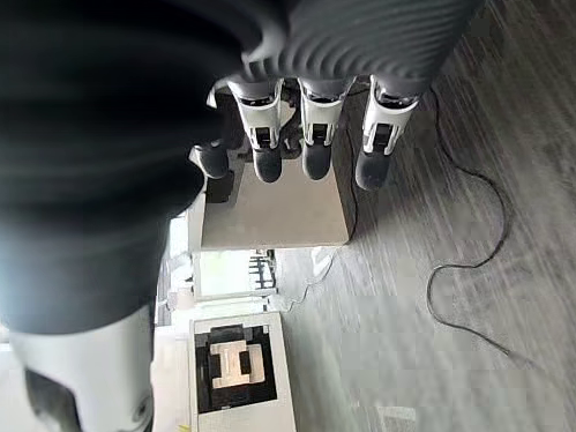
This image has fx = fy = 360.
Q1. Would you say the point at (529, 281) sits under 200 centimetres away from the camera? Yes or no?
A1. yes

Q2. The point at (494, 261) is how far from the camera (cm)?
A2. about 89 centimetres

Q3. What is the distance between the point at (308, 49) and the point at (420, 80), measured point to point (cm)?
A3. about 4 centimetres

